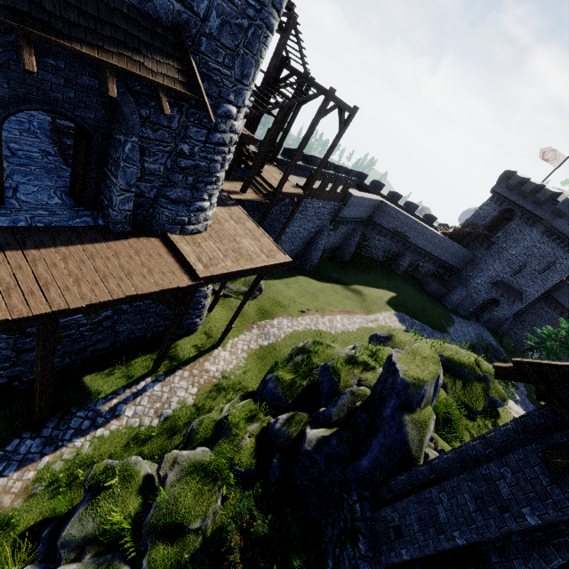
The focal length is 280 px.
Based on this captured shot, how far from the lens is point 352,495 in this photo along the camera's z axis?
312 inches

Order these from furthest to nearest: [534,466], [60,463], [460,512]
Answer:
[60,463] → [460,512] → [534,466]

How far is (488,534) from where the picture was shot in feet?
16.9

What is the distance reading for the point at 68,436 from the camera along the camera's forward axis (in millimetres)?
9531

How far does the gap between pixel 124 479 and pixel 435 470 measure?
818 centimetres

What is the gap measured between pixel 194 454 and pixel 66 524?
325 cm

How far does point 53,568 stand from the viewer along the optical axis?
671 cm

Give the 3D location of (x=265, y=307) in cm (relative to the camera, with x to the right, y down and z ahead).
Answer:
(-136, 162, 2028)

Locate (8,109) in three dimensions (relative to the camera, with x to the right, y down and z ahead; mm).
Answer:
(-6049, -3828, 6234)

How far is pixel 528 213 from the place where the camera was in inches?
1337

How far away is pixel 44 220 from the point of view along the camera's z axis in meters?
7.92

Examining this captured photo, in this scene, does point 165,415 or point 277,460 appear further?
point 165,415

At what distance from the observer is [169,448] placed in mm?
10297

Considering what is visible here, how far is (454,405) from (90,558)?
1376cm

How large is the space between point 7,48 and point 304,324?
1738 centimetres

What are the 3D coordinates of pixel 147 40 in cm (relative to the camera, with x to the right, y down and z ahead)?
(-297, -528, 615)

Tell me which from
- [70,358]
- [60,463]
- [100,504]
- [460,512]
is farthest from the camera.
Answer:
[70,358]

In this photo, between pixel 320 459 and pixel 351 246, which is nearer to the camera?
pixel 320 459

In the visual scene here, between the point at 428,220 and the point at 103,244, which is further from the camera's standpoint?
the point at 428,220

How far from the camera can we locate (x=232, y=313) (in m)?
18.2

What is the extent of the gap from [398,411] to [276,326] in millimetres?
10863

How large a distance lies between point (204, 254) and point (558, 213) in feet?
129

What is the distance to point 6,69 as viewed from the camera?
5.89 m
